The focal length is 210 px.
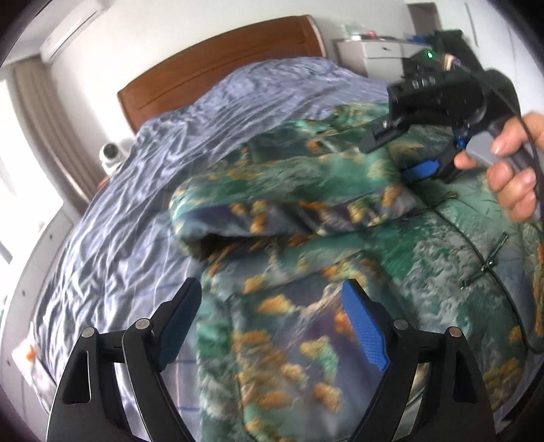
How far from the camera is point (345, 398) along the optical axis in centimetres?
9.7

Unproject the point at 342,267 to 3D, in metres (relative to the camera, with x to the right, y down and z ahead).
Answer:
(0.061, 0.036, 0.170)

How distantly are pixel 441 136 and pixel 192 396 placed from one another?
0.50 meters

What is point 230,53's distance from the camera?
49.65 inches

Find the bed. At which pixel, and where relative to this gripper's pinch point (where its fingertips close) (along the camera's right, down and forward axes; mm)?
(218, 65), offset (-430, -1328, 1173)

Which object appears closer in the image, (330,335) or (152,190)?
(330,335)

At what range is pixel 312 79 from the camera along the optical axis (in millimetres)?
1051

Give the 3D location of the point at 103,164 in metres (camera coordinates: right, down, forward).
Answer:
(-1.619, -0.590, 1.494)

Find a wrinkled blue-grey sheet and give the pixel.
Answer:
[136,204]

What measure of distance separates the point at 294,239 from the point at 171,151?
745mm

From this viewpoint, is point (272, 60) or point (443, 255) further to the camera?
point (272, 60)

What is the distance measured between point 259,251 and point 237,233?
0.03 m

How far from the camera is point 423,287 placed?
0.419 ft

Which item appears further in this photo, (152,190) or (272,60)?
(272,60)

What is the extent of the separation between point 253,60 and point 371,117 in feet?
4.89

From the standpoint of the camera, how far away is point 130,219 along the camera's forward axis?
15.49 inches

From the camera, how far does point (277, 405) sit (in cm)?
10.7

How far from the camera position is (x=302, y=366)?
125 millimetres

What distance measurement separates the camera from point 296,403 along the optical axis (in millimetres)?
105

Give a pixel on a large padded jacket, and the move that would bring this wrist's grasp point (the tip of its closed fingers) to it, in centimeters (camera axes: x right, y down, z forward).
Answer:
[340, 272], offset (5.8, 0.5, 3.7)
